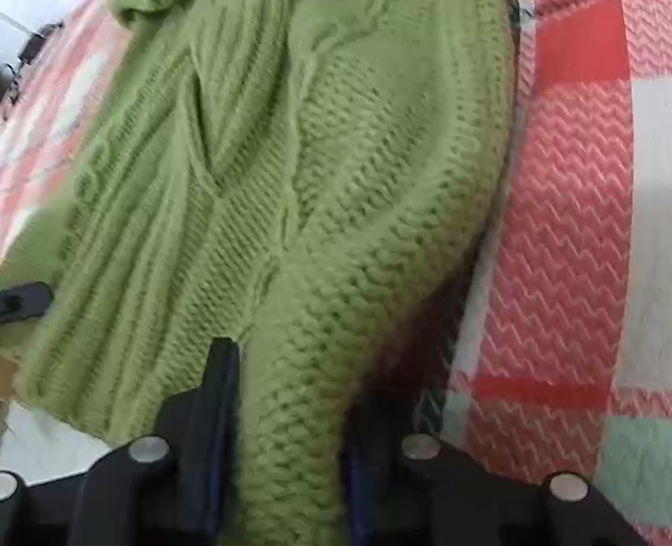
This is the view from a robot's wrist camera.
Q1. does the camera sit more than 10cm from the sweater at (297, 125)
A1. yes

